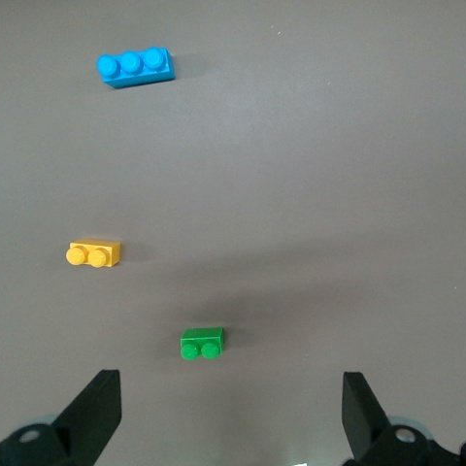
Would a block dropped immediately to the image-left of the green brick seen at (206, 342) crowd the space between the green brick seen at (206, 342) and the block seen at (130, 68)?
yes
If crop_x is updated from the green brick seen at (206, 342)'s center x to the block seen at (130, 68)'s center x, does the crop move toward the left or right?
left
